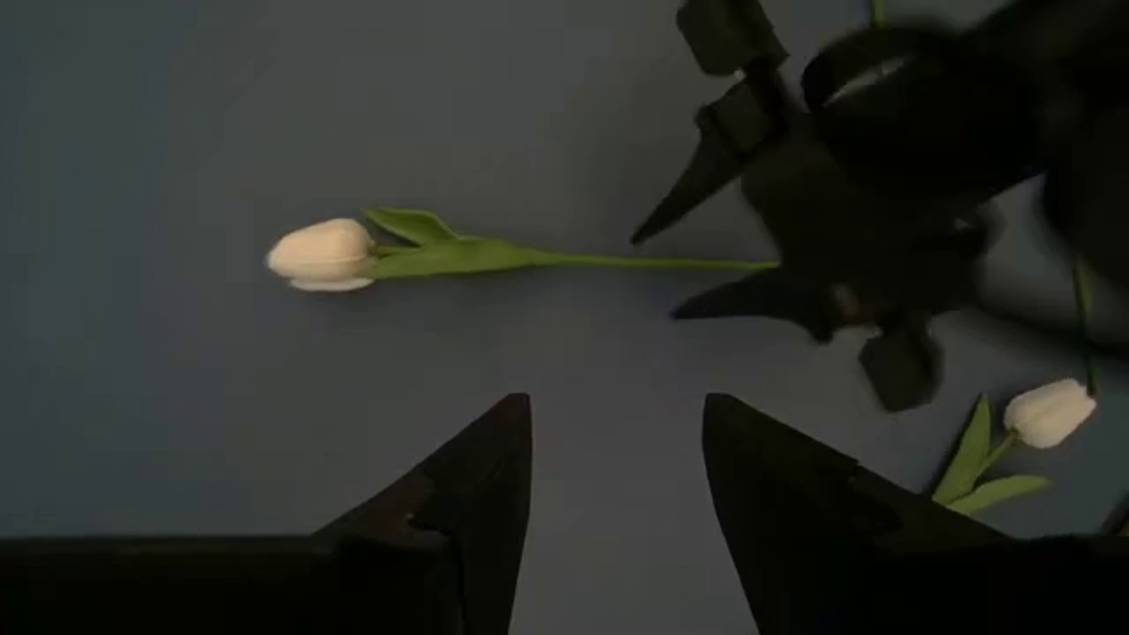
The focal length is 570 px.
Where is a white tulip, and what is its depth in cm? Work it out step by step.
Location: (321, 251)
Endpoints: (267, 255), (371, 255)
Span in the image = 371 - 267 = 104 px
Actual span ≈ 4.5 cm
Distance = focal length * actual span / span in the image = 570 * 4.5 / 104 = 24.7 cm
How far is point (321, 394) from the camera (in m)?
0.287
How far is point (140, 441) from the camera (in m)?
0.270
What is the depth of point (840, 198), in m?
0.171
